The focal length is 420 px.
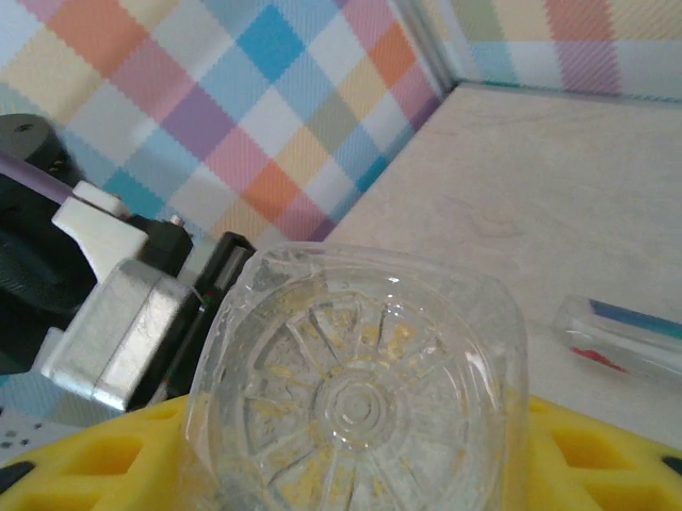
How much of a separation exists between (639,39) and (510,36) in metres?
0.193

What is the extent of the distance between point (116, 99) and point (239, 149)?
0.641ft

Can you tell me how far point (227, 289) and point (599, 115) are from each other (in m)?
0.624

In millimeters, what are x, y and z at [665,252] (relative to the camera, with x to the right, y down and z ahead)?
(357, -5, 450)

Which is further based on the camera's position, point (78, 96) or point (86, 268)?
point (78, 96)

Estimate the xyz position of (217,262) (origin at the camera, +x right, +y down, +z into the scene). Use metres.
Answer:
(-0.057, 0.003, 0.200)

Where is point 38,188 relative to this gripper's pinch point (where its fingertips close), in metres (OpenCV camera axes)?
(-0.105, -0.059, 0.052)

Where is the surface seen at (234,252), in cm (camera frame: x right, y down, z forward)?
(-5.0, -0.2, 20.6)

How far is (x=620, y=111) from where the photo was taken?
579 millimetres

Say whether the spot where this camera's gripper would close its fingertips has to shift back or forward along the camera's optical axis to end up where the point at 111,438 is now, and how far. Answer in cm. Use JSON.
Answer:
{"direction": "back", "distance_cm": 2.2}

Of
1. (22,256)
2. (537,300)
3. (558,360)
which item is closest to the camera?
(22,256)

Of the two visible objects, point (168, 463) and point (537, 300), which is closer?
point (168, 463)

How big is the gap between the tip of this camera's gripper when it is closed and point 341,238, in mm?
688

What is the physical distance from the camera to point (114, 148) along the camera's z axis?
615 mm

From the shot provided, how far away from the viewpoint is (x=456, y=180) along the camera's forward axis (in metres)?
0.689

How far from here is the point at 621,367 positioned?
0.392 metres

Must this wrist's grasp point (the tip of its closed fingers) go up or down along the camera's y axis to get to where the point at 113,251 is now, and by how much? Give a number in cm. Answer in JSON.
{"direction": "up", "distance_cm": 3.7}

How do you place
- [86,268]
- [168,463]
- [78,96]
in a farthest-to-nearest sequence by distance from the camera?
[78,96]
[86,268]
[168,463]

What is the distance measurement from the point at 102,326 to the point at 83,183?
0.174ft

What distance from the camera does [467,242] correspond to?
608 mm

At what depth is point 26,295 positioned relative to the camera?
20.3 centimetres

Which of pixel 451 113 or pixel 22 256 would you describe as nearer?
pixel 22 256

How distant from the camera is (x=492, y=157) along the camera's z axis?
0.670m

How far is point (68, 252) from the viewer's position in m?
0.192

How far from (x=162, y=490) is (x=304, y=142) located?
748mm

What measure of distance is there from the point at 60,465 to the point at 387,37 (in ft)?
2.782

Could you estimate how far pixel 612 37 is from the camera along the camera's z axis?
0.550m
